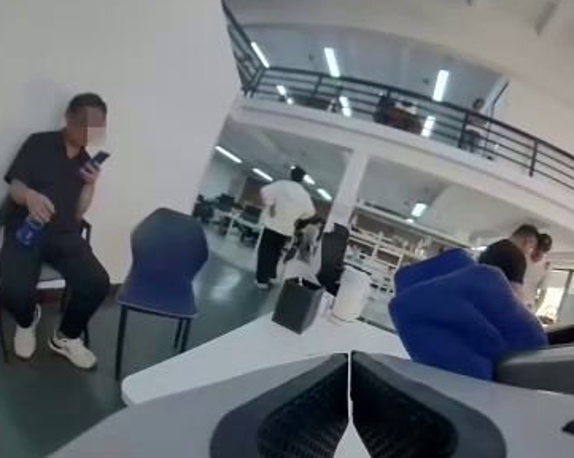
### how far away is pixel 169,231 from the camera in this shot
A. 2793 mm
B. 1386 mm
B

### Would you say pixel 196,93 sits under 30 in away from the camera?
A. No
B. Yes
A

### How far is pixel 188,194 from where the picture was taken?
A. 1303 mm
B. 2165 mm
B

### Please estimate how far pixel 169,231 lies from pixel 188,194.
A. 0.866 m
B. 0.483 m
A

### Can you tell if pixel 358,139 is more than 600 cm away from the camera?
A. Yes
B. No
B

